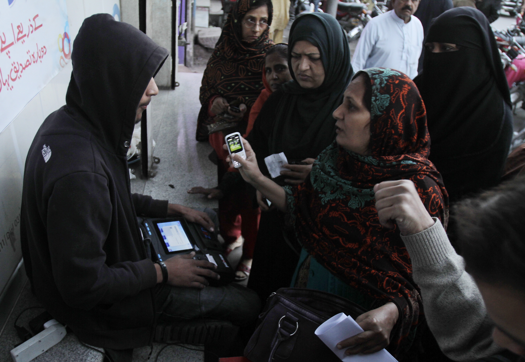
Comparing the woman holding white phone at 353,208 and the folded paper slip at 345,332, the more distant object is the woman holding white phone.
